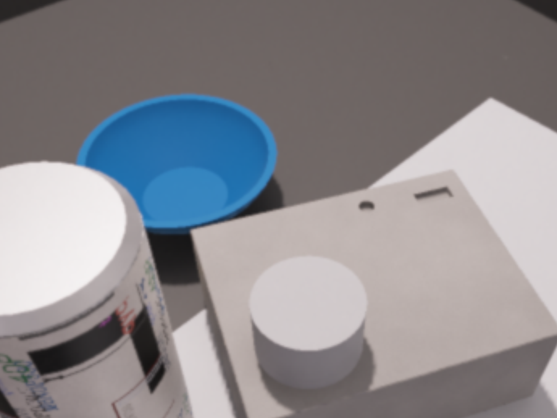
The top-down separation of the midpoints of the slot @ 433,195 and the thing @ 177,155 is 0.131m.
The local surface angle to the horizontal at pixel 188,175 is 1 degree.
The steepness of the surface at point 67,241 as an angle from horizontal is 0 degrees.
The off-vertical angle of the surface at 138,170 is 46 degrees.
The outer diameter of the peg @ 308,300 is 0.041m.
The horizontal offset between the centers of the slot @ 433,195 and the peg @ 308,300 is 0.096m.
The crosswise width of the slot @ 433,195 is 0.007m.
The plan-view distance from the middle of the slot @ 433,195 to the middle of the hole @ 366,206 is 0.031m.
